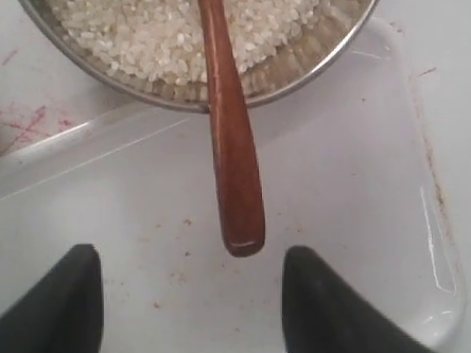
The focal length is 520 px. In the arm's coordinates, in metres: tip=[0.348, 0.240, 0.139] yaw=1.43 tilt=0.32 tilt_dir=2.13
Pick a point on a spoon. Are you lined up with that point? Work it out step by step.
Spoon: at (230, 148)
Spot straight below the gripper: (121, 192)
Gap right in the picture ≈ 0.027 m
Gap up in the picture ≈ 0.029 m
Picture right, in the arm's axes = (cos(yaw), sin(yaw)) = (cos(1.43), sin(1.43)) = (0.140, 0.990)
Picture up, in the arm's axes = (-sin(yaw), cos(yaw)) = (-0.990, 0.140)
Move = gap right × picture right + gap up × picture up = 0.027 × (0.140, 0.990) + 0.029 × (-0.990, 0.140) = (-0.025, 0.031) m
New position = tip + move = (0.348, 0.240) + (-0.025, 0.031) = (0.323, 0.271) m
Length of the move = √((-0.025)² + 0.031²) = 0.040 m
Lined up (within 0.02 m)? 0.040 ≥ 0.02, so no
